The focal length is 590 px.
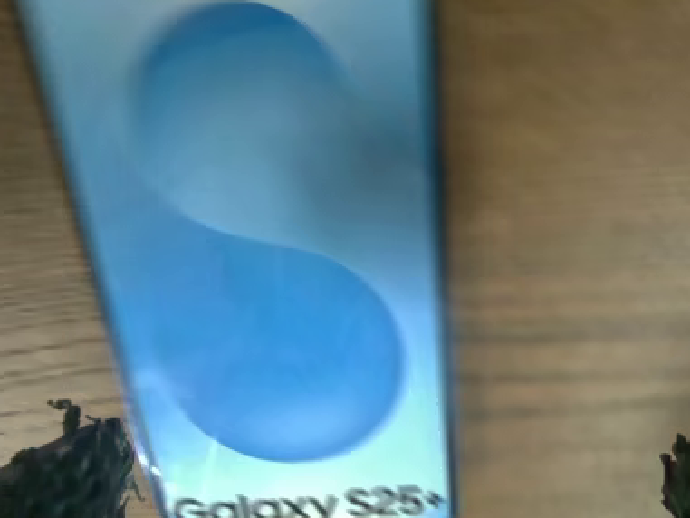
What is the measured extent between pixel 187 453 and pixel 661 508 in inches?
5.01

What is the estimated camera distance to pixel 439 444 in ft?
0.460

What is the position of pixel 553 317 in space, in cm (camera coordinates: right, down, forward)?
(5.0, 1.4, 13.6)

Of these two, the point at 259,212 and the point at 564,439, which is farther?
the point at 564,439

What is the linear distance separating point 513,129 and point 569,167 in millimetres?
15

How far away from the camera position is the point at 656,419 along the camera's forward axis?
14.3 cm

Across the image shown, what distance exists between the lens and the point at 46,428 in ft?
0.513

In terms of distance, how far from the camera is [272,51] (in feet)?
0.366

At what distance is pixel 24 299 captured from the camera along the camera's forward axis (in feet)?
0.473

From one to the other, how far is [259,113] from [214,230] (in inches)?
1.04

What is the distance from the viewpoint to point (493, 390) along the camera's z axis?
144mm

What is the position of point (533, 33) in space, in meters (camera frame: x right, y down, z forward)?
(0.038, -0.046, 0.115)

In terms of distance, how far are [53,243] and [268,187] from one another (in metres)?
0.054

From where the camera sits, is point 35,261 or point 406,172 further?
point 35,261

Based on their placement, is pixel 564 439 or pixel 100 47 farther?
pixel 564 439

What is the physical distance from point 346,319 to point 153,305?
1.66 inches

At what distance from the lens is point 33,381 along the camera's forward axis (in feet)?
0.498

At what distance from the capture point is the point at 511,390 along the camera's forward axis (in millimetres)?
143

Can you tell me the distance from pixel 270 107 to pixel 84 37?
3.6 cm

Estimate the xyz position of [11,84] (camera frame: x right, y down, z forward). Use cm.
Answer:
(-6.7, -3.6, 12.7)

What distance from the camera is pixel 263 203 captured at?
0.122 metres
